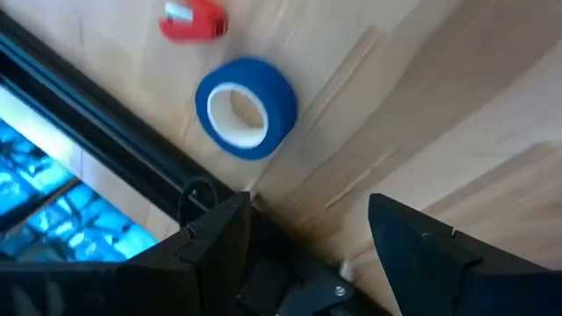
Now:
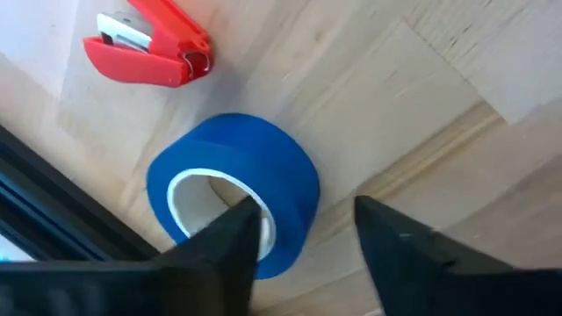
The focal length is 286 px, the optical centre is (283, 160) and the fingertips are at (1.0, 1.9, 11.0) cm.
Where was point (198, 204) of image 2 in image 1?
[224, 113]
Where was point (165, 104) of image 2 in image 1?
[202, 59]
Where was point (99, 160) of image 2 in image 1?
[165, 102]
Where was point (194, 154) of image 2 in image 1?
[221, 77]
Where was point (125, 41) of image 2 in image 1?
[180, 19]
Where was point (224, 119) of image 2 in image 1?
[235, 61]
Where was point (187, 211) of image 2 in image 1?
[220, 117]
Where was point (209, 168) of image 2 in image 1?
[228, 84]
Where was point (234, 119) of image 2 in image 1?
[241, 60]
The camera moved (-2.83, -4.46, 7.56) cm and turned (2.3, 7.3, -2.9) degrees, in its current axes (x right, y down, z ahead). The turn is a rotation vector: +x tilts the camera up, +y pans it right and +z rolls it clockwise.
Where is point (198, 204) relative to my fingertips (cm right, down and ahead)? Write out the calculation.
In image 1: (224, 113)
Lens distortion: small
Corrected for the turn = (224, 113) rotated by (-2.3, -7.3, 2.9) degrees = (188, 119)
Parallax in y = 119 − 204 = -85 px
Pixels from centre = 119 − 160 = -41 px
Depth = (focal length × move down − pixels from centre × move ahead) ÷ parallax = (286 × (-4.46) − (-41) × 7.56) ÷ (-85) = (-1275.56 − (-309.96)) ÷ (-85) = -965.6 ÷ (-85) = 11.4 cm
Right of the camera = (x − centre x) × depth ÷ focal length = (198 − 283) × 11.4 ÷ 286 = -3.4 cm
Down from the camera = (y − centre y) × depth ÷ focal length = (204 − 160) × 11.4 ÷ 286 = 1.8 cm
From the fingertips = (right, down, depth) − fingertips = (-3.4, 1.8, 11.4) − (1.0, 1.9, 11.0) = (-4.4, -0.1, 0.4) cm
Is that point where the fingertips would close? maybe
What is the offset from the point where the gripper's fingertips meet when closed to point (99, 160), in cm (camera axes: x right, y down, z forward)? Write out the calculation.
In image 1: (165, 102)
Lens distortion: small
Corrected for the turn = (165, 102) rotated by (-2.3, -7.3, 2.9) degrees = (124, 103)
Parallax in y = 103 − 160 = -57 px
Pixels from centre = 103 − 160 = -57 px
Depth = (focal length × move down − pixels from centre × move ahead) ÷ parallax = (286 × (-4.46) − (-57) × 7.56) ÷ (-57) = (-1275.56 − (-430.92)) ÷ (-57) = -844.64 ÷ (-57) = 14.8 cm
Right of the camera = (x − centre x) × depth ÷ focal length = (99 − 283) × 14.8 ÷ 286 = -9.5 cm
Down from the camera = (y − centre y) × depth ÷ focal length = (160 − 160) × 14.8 ÷ 286 = 0.0 cm
From the fingertips = (right, down, depth) − fingertips = (-9.5, 0.0, 14.8) − (1.0, 1.9, 11.0) = (-10.5, -1.9, 3.8) cm
Is that point where the fingertips would close? no
